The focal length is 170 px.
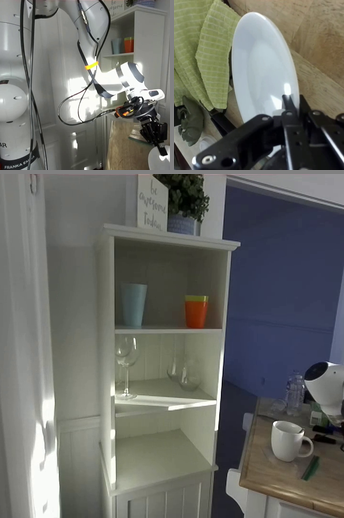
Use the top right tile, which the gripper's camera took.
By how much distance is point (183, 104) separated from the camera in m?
0.450

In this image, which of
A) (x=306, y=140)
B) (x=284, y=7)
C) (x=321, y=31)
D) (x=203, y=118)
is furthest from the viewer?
(x=203, y=118)

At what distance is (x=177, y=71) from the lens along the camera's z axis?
0.367m

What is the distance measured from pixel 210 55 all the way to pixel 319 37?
0.183m

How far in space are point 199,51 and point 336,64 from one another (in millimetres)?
222

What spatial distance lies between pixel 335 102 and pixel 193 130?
0.376 metres

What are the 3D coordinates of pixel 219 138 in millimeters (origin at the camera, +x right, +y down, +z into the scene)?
(-103, 139, 450)

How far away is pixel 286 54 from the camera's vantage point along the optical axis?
15.5 centimetres

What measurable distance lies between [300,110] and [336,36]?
108 mm

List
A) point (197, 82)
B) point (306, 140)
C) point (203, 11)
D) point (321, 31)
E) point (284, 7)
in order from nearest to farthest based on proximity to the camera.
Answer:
point (306, 140)
point (321, 31)
point (284, 7)
point (203, 11)
point (197, 82)

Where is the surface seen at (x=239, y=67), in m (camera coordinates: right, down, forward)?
(-0.027, -0.025, 0.245)

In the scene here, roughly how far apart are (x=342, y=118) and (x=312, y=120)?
2.1 cm

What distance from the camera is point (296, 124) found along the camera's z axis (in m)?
0.108

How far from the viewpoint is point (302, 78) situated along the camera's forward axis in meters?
0.241

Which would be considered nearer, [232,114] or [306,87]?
[306,87]

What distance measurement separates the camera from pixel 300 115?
14.4 cm

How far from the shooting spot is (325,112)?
0.231m

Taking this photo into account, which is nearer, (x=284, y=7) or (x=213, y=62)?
(x=284, y=7)

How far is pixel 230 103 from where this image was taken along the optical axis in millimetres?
370

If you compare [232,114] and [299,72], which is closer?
[299,72]

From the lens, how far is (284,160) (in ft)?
0.280

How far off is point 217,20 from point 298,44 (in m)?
0.138

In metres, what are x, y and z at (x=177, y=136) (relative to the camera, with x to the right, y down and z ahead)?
(-0.313, 0.199, 0.669)
